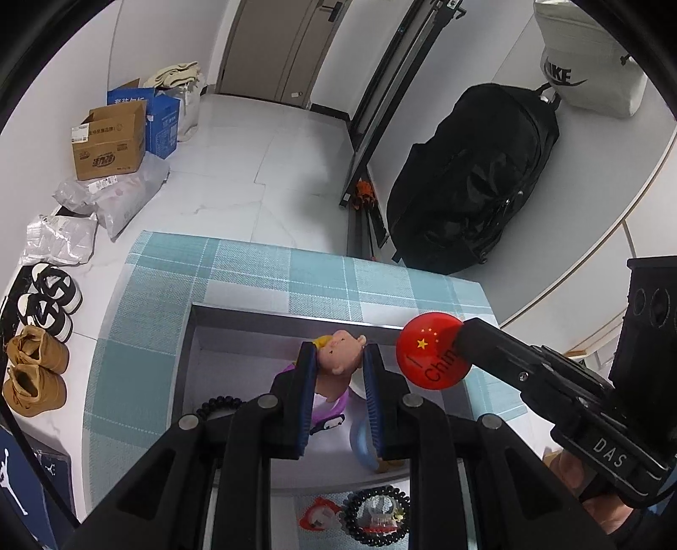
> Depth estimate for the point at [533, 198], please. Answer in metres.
Roughly 0.379 m
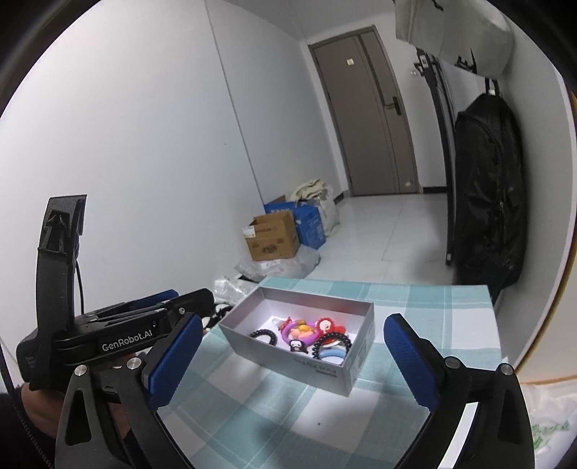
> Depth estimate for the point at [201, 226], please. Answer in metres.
Roughly 1.083 m
